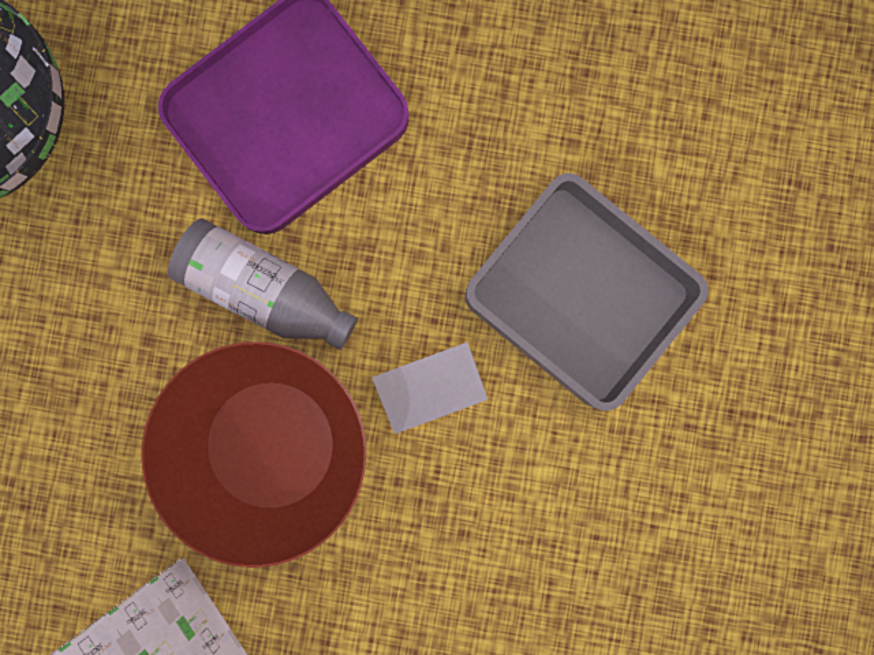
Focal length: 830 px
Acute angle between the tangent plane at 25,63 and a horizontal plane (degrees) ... 35°
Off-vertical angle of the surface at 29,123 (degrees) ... 90°
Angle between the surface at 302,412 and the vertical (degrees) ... 90°
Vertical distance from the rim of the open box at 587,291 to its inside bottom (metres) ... 0.04 meters
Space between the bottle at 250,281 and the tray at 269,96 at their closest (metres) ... 0.01 meters
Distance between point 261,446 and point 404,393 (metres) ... 0.13 meters
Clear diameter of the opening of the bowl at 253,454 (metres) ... 0.17 meters
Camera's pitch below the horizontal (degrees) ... 88°
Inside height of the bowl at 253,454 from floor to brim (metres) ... 0.06 meters
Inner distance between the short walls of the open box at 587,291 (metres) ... 0.14 meters
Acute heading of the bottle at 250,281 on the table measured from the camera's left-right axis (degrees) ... 28°
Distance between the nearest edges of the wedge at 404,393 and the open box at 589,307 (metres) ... 0.02 meters
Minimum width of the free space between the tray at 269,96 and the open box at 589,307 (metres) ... 0.12 meters
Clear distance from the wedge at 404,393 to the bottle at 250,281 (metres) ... 0.03 meters
